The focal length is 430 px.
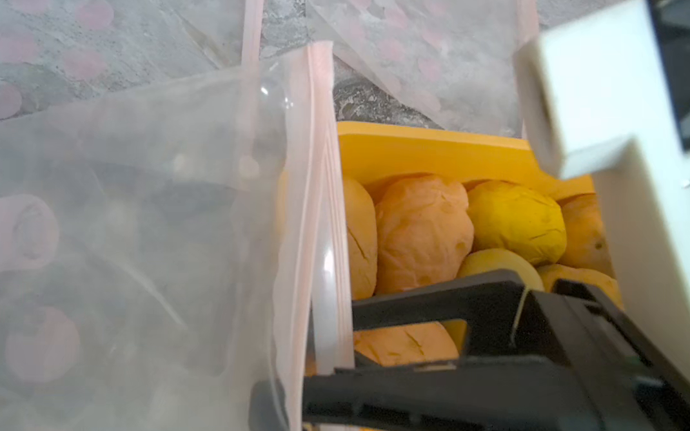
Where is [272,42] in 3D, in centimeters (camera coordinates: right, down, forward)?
(-5.8, -12.3, 32.9)

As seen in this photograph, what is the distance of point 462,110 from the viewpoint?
390mm

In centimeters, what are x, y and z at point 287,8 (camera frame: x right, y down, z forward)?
(-4.9, -15.5, 34.7)

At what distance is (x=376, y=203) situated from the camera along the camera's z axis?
0.272 metres

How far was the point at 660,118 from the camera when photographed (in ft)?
0.296

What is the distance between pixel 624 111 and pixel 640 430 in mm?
58

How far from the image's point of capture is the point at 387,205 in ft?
0.866

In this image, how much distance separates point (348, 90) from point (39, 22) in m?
0.214

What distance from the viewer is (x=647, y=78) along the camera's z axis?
0.092m

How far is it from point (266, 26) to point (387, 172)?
0.154m

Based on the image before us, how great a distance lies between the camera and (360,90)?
35.0 cm

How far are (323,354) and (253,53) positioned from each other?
0.249 m

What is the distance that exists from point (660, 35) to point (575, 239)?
0.884 feet

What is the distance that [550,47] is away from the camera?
0.100m

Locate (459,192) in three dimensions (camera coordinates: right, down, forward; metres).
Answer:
(0.069, -0.013, 0.278)

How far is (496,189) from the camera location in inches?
12.00

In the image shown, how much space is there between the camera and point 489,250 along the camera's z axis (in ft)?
0.929

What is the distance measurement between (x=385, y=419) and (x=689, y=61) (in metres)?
0.094
